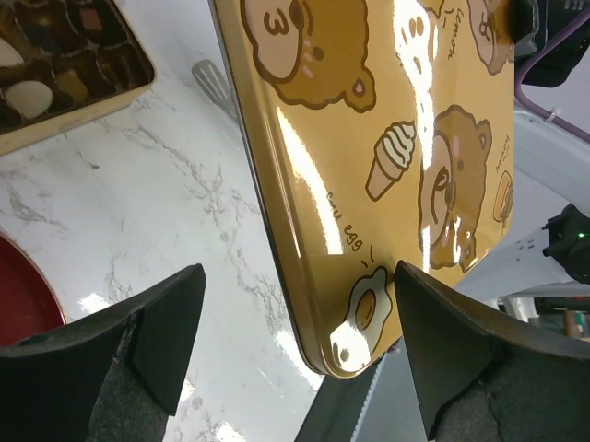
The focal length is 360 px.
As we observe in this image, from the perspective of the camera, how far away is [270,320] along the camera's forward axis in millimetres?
500

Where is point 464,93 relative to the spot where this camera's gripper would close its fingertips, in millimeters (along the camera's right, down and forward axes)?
(82, -82, 26)

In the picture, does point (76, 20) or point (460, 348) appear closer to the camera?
point (460, 348)

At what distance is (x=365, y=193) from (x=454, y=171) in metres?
0.069

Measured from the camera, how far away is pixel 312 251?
0.119 m

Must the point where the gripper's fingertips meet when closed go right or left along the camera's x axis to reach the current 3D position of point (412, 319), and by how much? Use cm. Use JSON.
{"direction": "right", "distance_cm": 3.9}

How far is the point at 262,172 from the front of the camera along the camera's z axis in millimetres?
111

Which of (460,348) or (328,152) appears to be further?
(328,152)

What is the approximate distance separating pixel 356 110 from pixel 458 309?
0.075 m

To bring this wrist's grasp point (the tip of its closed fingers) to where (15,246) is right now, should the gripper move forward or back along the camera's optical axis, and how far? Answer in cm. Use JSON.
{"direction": "forward", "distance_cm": 12.9}

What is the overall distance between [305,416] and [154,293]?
492 millimetres

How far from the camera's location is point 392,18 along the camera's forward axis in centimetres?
13.6

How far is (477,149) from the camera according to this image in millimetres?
191

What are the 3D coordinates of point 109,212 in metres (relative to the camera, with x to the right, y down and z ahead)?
(-0.193, -0.010, 0.362)

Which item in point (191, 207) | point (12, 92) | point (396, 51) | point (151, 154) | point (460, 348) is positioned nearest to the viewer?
point (460, 348)

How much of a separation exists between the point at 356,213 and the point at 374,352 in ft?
0.195

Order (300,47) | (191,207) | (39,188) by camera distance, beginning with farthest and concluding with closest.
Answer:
1. (191,207)
2. (39,188)
3. (300,47)

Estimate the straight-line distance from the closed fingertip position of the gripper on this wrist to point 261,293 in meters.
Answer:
0.360

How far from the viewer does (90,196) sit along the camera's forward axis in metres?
0.350

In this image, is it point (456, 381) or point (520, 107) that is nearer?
point (456, 381)

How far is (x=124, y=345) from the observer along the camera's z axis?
0.083 meters

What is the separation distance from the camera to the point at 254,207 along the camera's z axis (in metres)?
0.513

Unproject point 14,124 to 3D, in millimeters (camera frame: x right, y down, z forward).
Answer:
(-220, -75, 275)

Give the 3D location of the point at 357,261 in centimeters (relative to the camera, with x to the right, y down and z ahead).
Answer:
(2.1, 1.5, 13.4)

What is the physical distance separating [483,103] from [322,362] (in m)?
0.157

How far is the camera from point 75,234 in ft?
1.098

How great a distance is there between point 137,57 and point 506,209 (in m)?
0.357
